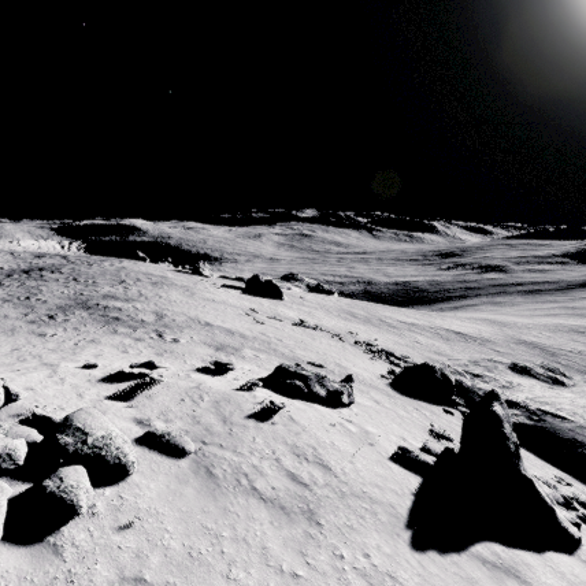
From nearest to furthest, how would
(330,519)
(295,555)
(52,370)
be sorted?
(295,555) < (330,519) < (52,370)

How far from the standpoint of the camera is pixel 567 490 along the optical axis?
1555 cm

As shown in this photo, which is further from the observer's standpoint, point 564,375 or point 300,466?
point 564,375

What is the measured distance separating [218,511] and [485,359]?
36.5 meters

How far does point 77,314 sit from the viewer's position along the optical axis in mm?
29265

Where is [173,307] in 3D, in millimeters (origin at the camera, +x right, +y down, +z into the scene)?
(-9143, 953, 34878)

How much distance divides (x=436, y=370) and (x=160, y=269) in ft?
157

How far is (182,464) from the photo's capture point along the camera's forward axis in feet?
31.2

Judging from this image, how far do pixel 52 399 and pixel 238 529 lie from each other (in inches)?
226

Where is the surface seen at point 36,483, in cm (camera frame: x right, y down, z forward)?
(-422, 311, 797)

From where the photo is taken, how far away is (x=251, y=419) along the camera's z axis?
40.5 ft

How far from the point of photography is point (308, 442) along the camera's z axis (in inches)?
473

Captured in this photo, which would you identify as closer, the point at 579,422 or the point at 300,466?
the point at 300,466

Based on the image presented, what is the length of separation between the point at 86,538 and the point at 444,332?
54.2m

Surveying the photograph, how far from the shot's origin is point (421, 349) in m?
44.0

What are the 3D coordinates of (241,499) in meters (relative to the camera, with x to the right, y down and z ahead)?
(-0.94, 3.87, 8.97)

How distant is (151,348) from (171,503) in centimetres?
1415

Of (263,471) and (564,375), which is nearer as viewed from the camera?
(263,471)

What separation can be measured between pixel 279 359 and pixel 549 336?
54.0 metres

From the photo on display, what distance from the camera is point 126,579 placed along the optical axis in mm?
6657

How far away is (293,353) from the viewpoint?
26.7 meters

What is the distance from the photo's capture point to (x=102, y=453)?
28.1 feet

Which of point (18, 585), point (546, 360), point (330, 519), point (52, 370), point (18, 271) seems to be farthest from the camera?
point (18, 271)
